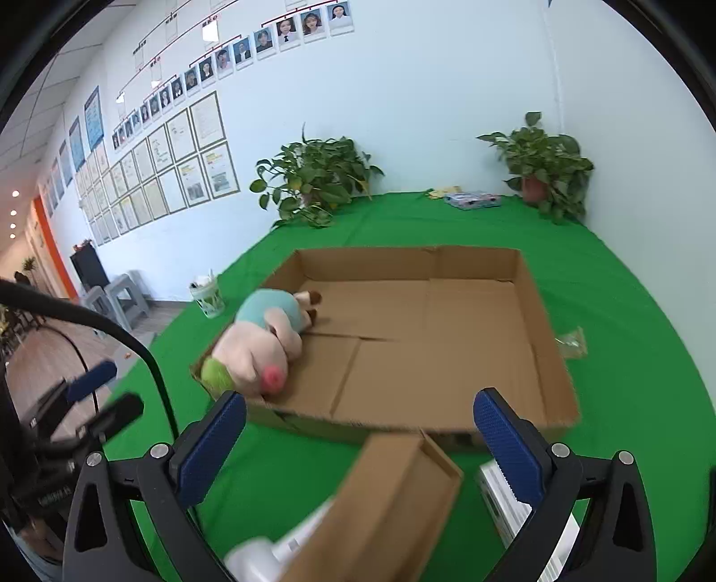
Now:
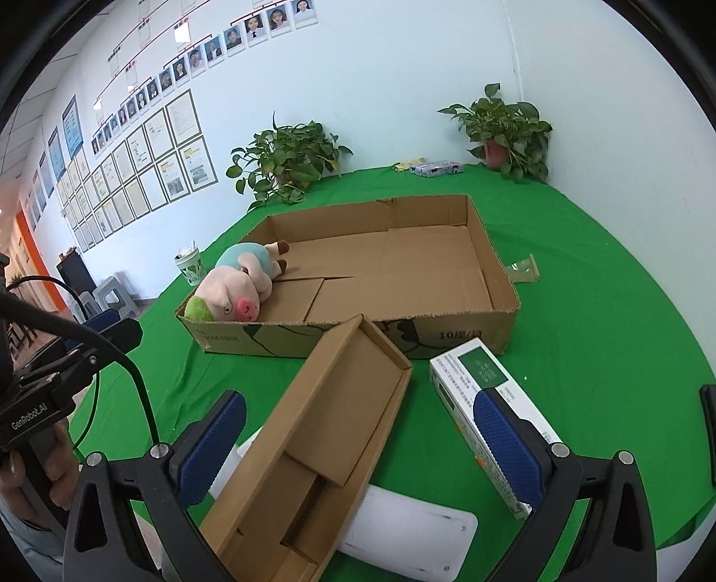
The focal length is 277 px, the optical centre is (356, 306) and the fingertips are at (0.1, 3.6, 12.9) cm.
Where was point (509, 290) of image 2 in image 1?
[567, 389]
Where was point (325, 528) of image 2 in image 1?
out of view
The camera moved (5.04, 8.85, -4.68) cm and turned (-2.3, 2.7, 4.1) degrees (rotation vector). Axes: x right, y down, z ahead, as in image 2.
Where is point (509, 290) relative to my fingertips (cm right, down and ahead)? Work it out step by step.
Same point in image 1: (567, 389)
Lens distortion: too large to triangulate
Depth by eye ~ 28.0 cm
Right of the camera ~ 17.4 cm
Down from the camera ~ -1.8 cm
Offset = (right, down, depth) - fingertips = (17.4, -1.8, 28.0) - (0.1, 3.6, 12.9) = (17.3, -5.4, 15.1) cm
Between the fingers? no
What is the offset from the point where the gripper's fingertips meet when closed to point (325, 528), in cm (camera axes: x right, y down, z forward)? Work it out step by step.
Same point in image 1: out of view, so can't triangulate
Depth by eye ~ 15.7 cm
Right of the camera ~ -2.4 cm
Down from the camera ~ 16.6 cm
Offset = (right, down, depth) - fingertips = (-2.4, 16.6, 15.7) - (0.1, 3.6, 12.9) = (-2.5, 13.0, 2.8) cm
Between the fingers? no
